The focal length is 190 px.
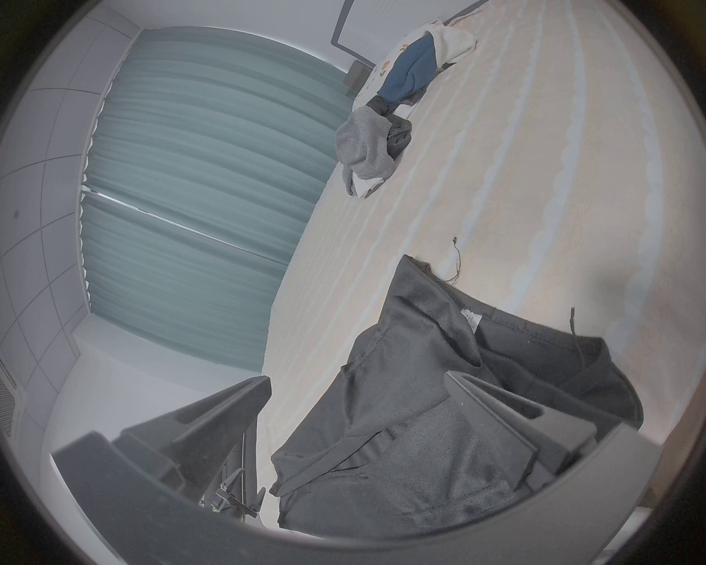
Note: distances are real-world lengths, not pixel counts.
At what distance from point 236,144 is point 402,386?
68.03 inches

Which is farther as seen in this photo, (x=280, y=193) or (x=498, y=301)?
(x=280, y=193)

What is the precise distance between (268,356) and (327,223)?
29.04 inches

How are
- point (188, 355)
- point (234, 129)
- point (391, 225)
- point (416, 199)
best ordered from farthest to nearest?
point (188, 355) → point (234, 129) → point (391, 225) → point (416, 199)

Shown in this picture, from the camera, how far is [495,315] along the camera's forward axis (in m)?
0.122

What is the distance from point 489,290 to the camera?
0.133 meters

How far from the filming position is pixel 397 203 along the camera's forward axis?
0.297 m

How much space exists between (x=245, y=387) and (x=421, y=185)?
30.1 centimetres

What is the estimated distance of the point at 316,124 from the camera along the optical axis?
46.25 inches

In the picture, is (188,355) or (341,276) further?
(188,355)

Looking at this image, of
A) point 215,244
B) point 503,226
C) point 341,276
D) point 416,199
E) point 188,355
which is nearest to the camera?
point 503,226

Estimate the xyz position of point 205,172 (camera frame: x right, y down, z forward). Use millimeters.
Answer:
(-1143, -858, 1114)

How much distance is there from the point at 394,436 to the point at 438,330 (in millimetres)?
107

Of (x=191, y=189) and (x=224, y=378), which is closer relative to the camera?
(x=191, y=189)

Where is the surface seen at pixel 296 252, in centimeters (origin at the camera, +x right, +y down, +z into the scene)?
(-38.7, -21.1, 126.8)

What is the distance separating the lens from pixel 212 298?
161.4 cm

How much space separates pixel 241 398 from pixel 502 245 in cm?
19.8

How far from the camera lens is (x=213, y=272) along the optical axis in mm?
1507

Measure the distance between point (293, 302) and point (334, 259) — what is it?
0.378m

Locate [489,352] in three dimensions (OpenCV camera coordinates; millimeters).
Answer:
(94, 48, 110)

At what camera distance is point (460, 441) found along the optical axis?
0.095 metres

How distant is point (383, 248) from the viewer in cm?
29.3

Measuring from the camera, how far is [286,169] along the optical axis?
1.291m
